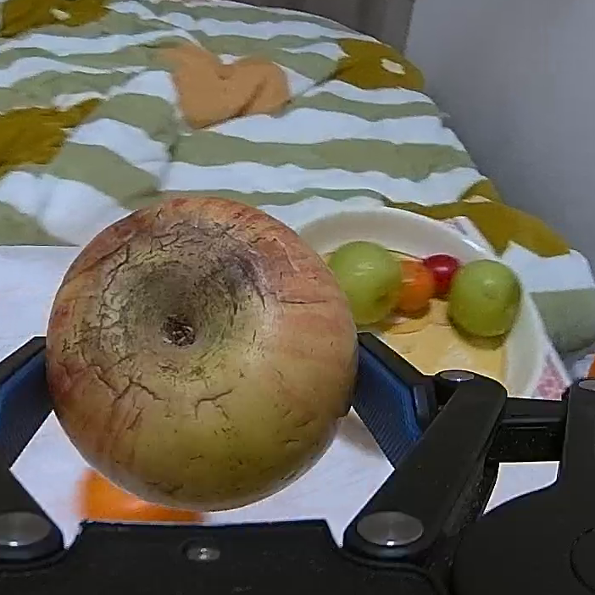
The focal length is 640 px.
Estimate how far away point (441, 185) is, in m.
0.878
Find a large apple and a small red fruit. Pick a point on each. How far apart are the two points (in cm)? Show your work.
Large apple: pixel (202, 337), depth ≈ 11.9 cm
Small red fruit: pixel (442, 264), depth ≈ 43.5 cm
Offset in the image plane ≈ 17.3 cm
Depth offset = 43.5 - 11.9 = 31.6 cm
Total distance = √(offset in the image plane² + depth offset²) = √(17.3² + 31.6²) = 36.0 cm
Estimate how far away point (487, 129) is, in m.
1.149
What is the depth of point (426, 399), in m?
0.107
